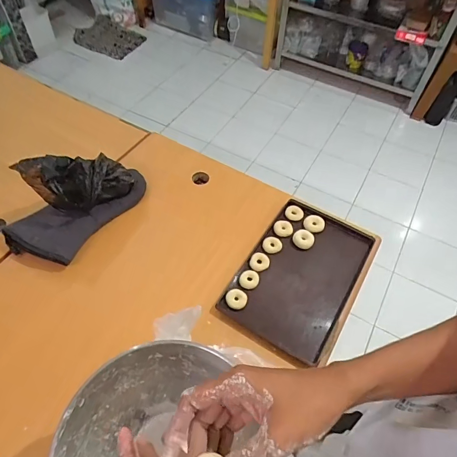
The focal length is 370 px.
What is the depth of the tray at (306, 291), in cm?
87.5
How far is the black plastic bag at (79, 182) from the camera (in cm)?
85.4
